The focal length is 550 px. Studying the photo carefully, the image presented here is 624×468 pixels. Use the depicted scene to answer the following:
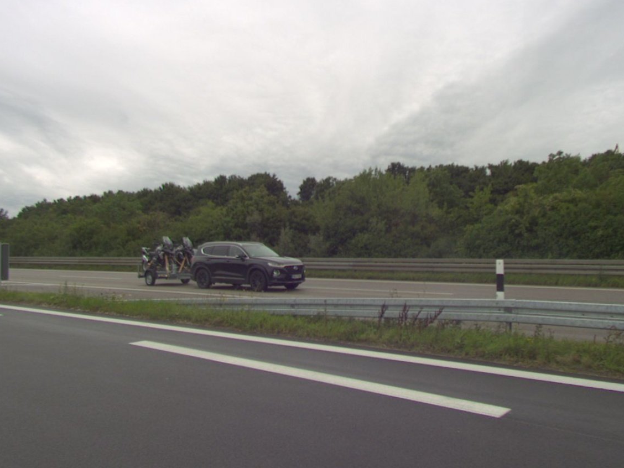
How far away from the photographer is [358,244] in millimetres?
28456

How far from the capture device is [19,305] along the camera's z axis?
15.4 meters

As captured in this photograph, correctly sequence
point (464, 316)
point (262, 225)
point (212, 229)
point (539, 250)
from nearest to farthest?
point (464, 316), point (539, 250), point (262, 225), point (212, 229)

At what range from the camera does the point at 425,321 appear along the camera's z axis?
8361mm

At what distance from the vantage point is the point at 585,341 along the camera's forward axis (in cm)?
744

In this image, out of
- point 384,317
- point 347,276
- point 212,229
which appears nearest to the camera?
point 384,317

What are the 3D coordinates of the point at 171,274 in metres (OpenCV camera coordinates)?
(-5.43, 1.52, 21.39)

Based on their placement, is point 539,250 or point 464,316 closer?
point 464,316

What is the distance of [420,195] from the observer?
31353mm

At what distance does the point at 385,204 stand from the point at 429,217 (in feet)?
14.5

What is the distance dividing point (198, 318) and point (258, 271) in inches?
369

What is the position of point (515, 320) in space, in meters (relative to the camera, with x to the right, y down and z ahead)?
(2.75, 1.13, 7.40)

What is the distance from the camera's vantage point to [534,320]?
722 centimetres

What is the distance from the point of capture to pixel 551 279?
19929mm

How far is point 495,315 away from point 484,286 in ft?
42.6

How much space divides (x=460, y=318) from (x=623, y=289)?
1267 cm

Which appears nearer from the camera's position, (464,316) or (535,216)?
(464,316)

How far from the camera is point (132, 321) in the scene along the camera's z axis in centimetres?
1169

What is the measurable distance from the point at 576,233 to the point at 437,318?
16492 millimetres

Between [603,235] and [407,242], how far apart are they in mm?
8838

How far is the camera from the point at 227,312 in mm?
10643

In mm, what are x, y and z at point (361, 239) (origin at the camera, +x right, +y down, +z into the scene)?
(2521, 261, 27949)
